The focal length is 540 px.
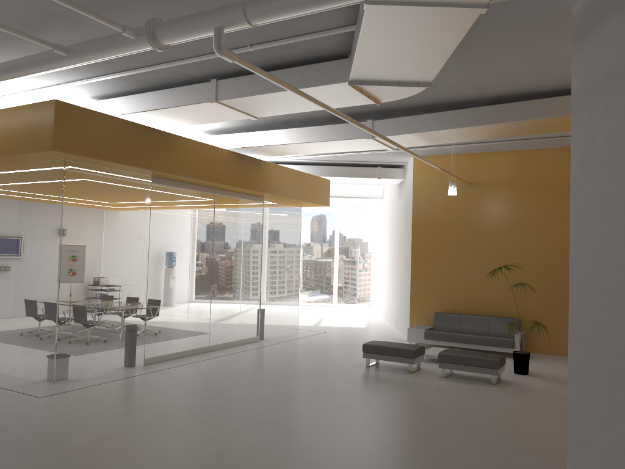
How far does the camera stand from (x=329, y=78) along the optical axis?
6.71 metres

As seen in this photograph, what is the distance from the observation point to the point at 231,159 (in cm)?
1061

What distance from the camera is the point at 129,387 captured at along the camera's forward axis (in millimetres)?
7822

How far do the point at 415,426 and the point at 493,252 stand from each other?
6882 mm

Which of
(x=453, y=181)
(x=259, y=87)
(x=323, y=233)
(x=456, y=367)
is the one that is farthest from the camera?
(x=323, y=233)

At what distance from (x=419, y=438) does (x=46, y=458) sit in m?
3.79

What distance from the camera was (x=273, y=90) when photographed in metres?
7.12

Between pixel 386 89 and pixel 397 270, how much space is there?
900 cm

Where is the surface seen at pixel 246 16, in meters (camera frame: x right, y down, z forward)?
(-0.56, -1.86, 4.60)

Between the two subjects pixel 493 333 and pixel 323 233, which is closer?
pixel 493 333

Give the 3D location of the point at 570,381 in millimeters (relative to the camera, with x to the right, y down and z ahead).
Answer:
(2454, 1397, 5152)

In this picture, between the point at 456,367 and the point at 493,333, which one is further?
the point at 493,333

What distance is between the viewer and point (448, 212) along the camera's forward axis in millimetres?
12906

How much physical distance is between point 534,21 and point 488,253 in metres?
7.44

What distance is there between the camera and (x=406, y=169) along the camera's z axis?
1439 cm

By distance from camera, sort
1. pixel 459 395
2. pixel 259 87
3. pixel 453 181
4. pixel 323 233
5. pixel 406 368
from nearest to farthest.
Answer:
pixel 259 87
pixel 459 395
pixel 406 368
pixel 453 181
pixel 323 233

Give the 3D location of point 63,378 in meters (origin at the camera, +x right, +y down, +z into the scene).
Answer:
(-3.68, 2.13, 7.99)

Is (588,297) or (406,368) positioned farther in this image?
(406,368)

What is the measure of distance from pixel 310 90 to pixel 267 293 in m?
6.59

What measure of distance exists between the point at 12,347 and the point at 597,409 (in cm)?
800

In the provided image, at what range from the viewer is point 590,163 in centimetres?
490

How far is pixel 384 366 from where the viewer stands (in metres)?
9.93

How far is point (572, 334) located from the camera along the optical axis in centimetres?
514
